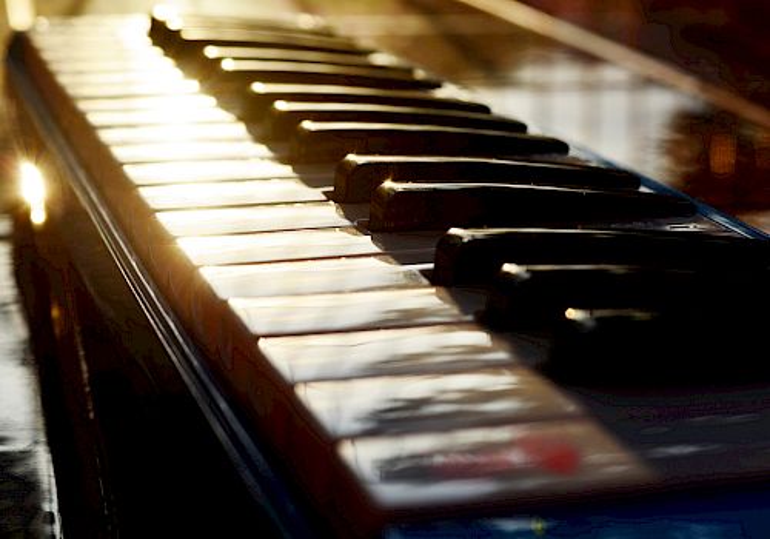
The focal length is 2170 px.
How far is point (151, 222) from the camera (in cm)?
41.0
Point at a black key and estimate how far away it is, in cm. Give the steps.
Location: (512, 207)
Endpoints: (370, 210), (693, 207)
Span in pixels = √((693 − 370)² + (210 − 207)²) = 323 px
Actual span ≈ 6.0 cm
Distance = focal length × actual span / span in pixels = 2170 × 6.0 / 323 = 40.3 cm
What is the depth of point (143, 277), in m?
0.407
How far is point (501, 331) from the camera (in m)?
0.344
